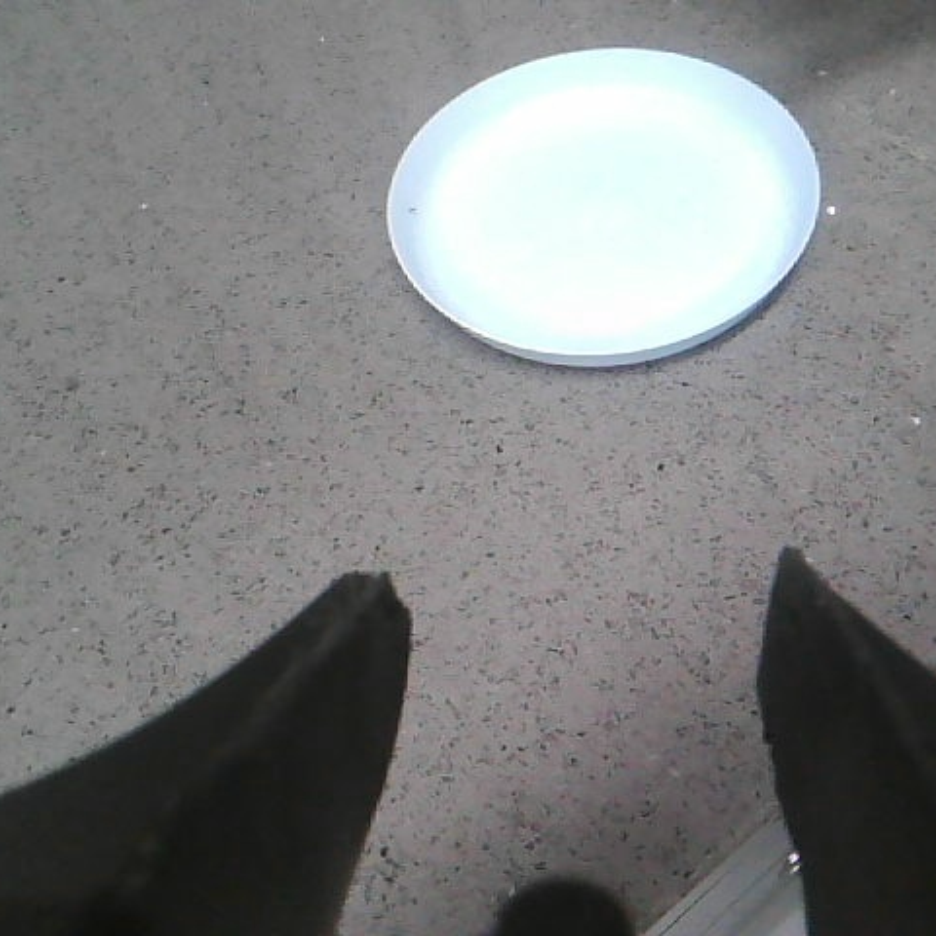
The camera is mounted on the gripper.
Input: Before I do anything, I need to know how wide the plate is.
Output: About 183 millimeters.
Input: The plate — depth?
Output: About 425 millimeters.
